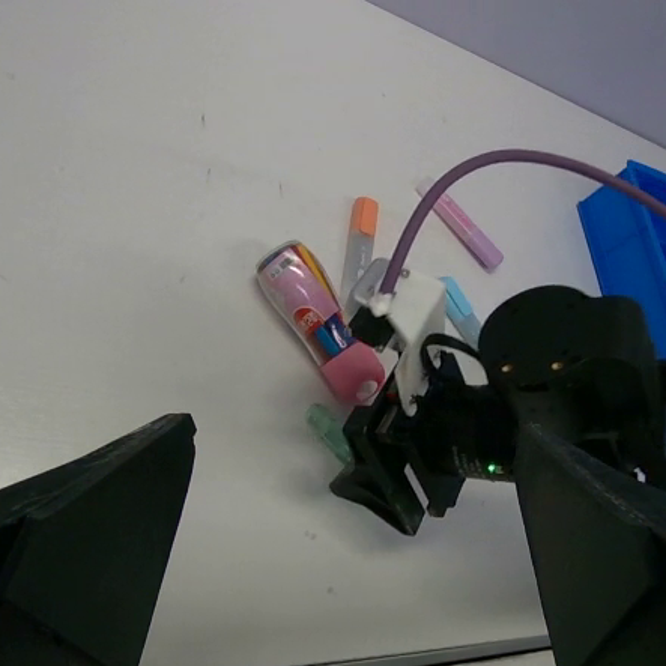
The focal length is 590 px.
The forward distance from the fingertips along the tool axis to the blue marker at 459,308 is 32.0 centimetres.
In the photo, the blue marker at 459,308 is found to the right of the gripper.
